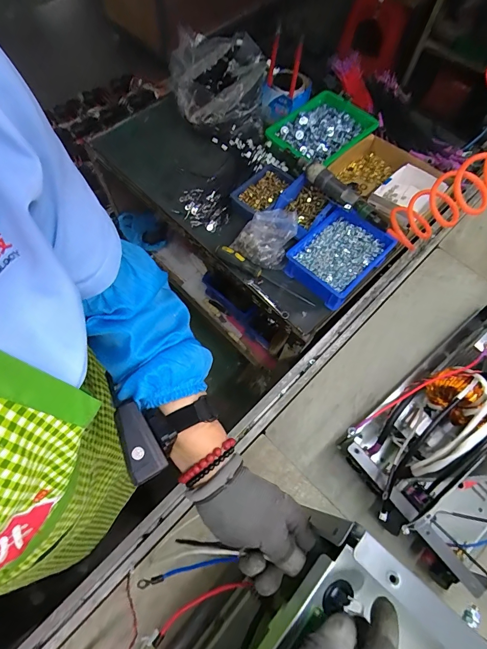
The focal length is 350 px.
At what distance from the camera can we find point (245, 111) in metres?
0.86

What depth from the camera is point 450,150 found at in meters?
0.88

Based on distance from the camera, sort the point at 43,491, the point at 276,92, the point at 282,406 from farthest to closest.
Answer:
the point at 276,92 → the point at 282,406 → the point at 43,491

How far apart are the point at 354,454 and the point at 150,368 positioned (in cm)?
37.2

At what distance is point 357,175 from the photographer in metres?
0.88

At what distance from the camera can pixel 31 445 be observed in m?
0.23

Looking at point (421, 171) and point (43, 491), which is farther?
point (421, 171)

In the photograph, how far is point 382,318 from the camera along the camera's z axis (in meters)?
0.74

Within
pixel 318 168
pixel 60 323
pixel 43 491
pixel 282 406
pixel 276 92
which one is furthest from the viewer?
pixel 276 92

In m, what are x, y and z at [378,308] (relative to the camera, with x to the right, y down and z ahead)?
(0.287, -0.033, 0.745)

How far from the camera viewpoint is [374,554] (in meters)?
0.23

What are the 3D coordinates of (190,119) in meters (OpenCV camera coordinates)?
(-0.131, -0.502, 0.855)

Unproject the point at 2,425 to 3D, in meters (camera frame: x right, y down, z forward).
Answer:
(-0.138, 0.058, 0.200)

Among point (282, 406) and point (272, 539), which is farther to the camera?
point (282, 406)

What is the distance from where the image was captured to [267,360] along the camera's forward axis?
1.13 metres

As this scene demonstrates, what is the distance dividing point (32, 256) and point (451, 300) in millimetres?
811

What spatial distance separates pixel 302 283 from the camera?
756 millimetres

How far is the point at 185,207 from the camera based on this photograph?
2.660 ft

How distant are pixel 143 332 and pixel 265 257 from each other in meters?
0.45

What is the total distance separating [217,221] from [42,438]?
0.66 meters

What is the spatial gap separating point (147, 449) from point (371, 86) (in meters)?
1.11

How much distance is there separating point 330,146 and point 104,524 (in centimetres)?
94.6

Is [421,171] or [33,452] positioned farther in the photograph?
[421,171]
